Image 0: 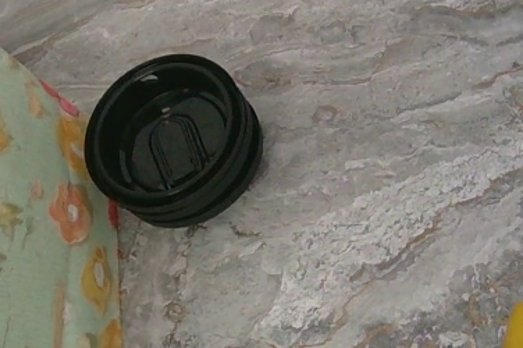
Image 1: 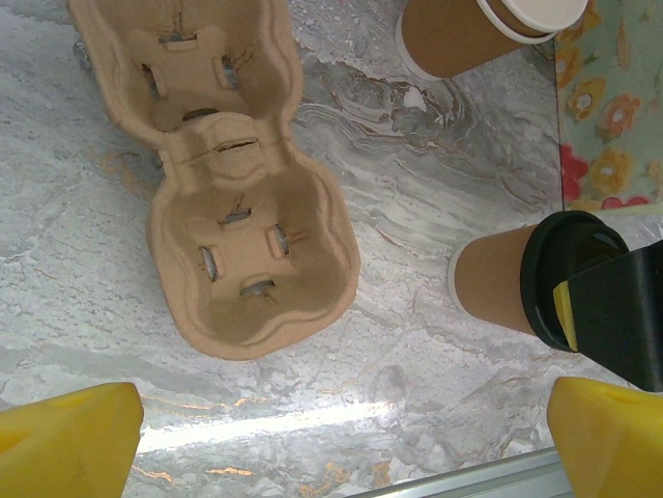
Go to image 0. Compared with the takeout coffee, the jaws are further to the right in the image.
